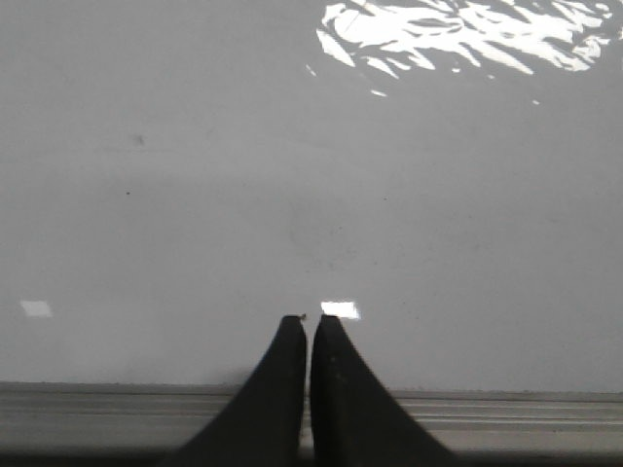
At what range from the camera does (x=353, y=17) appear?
6.89 inches

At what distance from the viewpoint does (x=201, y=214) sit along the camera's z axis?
0.170 metres

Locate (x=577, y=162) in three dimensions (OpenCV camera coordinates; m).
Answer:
(0.093, -0.018, 0.169)

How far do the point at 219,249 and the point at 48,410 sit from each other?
7.6cm

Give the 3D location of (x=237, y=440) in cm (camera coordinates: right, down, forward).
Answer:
(-1.0, 3.1, 6.6)

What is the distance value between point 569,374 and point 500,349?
2.4cm

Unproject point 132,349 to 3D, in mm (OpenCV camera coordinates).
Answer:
(-62, 47, 167)

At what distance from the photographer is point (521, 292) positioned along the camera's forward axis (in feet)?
0.543

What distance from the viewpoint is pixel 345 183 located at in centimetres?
17.0

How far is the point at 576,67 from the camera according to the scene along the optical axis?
0.173 meters

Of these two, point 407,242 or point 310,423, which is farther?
point 407,242

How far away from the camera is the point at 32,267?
0.169 m

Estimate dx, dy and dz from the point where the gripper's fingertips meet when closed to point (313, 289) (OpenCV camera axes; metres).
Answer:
(0.001, -0.007, 0.051)

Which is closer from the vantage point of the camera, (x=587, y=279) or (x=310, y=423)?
(x=310, y=423)

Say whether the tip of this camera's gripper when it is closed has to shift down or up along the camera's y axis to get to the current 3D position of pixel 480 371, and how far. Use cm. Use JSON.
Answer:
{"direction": "down", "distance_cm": 2.0}

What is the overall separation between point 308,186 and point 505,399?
9.8 cm

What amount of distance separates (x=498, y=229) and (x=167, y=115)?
123mm

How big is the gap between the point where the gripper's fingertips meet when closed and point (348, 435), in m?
0.049

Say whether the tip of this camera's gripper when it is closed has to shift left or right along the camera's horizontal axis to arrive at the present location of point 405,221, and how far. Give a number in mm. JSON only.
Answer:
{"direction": "right", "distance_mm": 33}

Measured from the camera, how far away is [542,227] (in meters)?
0.167

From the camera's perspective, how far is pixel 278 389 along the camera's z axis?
0.263ft

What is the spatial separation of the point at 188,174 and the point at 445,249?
94mm

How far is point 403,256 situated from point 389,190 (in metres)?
0.024

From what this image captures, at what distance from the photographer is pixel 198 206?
170 millimetres
